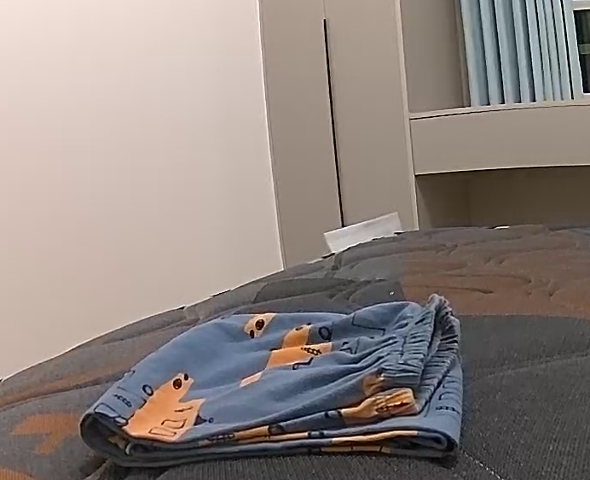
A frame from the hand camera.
The real-world distance between point (x=411, y=351) and point (x=580, y=276) is approximately 47 centimetres.
The real-world distance between point (x=258, y=226) and point (x=288, y=320) is approximately 181 centimetres.
The real-world distance between point (x=292, y=226) and point (x=504, y=388) is approximately 195 centimetres.
Point (x=411, y=351) sits 36 centimetres from the camera.
Looking through the camera, point (x=288, y=320) is about 46 centimetres away.
Between point (x=504, y=388) and point (x=344, y=153), the more distant from the lens is point (x=344, y=153).
The picture puts point (x=292, y=226) at a depth of 233 centimetres.
The range from the camera to point (x=258, y=226) is 226 centimetres.
